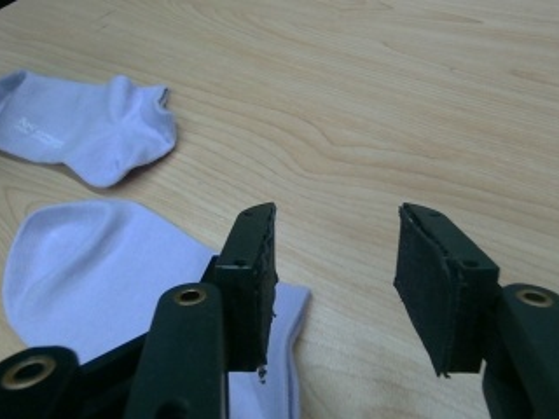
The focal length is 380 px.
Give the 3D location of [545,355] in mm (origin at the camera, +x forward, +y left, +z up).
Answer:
(52, -38, -21)

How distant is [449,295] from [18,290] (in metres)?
0.207

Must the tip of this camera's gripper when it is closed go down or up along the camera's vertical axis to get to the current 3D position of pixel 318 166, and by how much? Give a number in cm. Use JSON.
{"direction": "up", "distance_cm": 3.1}

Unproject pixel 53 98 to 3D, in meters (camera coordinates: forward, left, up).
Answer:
(0.298, 0.170, 0.084)

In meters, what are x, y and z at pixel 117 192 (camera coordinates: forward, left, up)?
(0.231, 0.095, 0.010)

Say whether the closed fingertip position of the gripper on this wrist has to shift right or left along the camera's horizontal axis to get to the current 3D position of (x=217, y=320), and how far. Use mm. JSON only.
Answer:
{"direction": "left", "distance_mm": 27}

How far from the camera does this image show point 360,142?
219 mm

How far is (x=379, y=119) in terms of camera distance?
22.7 centimetres

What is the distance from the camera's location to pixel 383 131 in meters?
0.221

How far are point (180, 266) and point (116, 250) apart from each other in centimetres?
3.8

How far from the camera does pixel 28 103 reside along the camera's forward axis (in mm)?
286

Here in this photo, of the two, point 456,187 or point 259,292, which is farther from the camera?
point 456,187

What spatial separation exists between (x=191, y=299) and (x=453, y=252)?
0.170 ft

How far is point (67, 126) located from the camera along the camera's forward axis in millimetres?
278

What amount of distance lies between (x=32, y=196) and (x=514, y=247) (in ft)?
0.888

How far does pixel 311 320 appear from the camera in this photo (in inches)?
6.35

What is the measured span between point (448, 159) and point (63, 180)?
9.10 inches

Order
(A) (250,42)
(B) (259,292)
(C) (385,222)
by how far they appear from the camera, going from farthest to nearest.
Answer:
(A) (250,42) → (C) (385,222) → (B) (259,292)

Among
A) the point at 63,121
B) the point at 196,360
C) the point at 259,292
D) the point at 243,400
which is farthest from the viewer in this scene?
the point at 63,121

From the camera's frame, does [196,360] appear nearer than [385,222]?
Yes

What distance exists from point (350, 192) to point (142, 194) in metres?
0.120

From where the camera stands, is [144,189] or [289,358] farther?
[144,189]

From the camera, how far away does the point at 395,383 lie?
0.460ft

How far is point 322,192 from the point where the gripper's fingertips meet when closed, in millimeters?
92

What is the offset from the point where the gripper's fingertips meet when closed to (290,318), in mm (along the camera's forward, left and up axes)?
(49, 11, -40)

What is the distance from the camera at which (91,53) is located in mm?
345

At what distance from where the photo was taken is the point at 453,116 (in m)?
0.218
